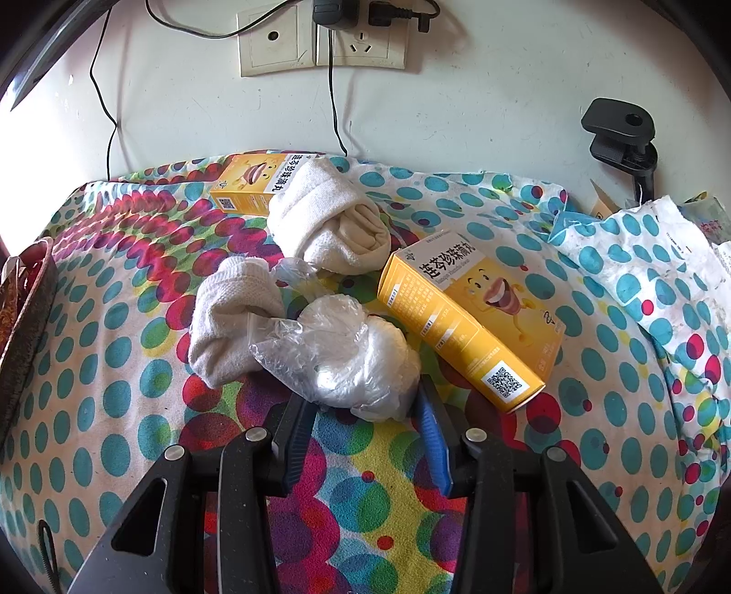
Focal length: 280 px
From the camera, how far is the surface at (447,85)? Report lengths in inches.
7.8
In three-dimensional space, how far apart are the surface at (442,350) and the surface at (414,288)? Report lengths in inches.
1.2
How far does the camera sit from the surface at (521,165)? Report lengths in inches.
9.6
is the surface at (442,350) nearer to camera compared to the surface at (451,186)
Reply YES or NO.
YES
